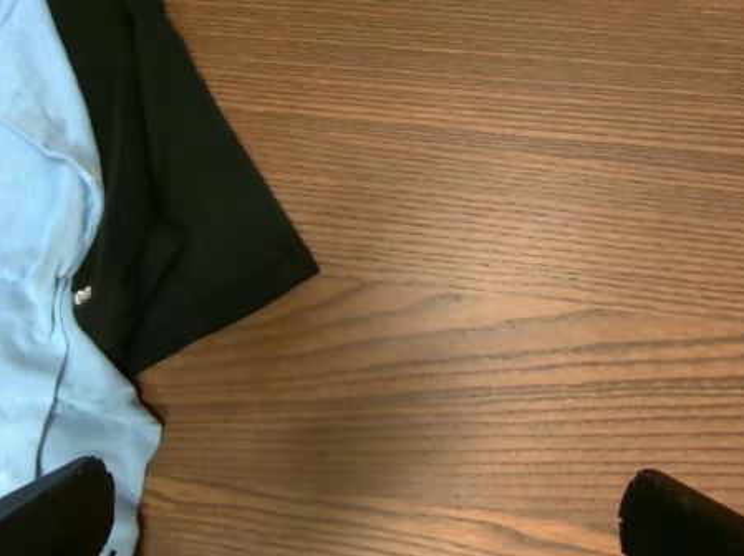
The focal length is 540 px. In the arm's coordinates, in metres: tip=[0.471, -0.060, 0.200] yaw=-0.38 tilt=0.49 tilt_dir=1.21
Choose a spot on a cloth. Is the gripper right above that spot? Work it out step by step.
Cloth: pixel (198, 255)
Spot straight below the gripper: (372, 372)
Gap right in the image ≈ -0.098 m
Gap up in the image ≈ 0.064 m
Image right, in the arm's axes = (cos(yaw), sin(yaw)) = (cos(-0.38), sin(-0.38)) = (0.929, -0.371)
Image up, in the arm's axes = (-sin(yaw), cos(yaw)) = (0.371, 0.929)
Move = gap right · image right + gap up · image up = -0.098 · (0.929, -0.371) + 0.064 · (0.371, 0.929) = (-0.067, 0.096) m
Target = tip + move = (0.471, -0.060) + (-0.067, 0.096) = (0.404, 0.036) m
Distance to move = √((-0.067)² + 0.096²) = 0.117 m
Lined up (within 0.02 m)? 0.117 ≥ 0.02, so no
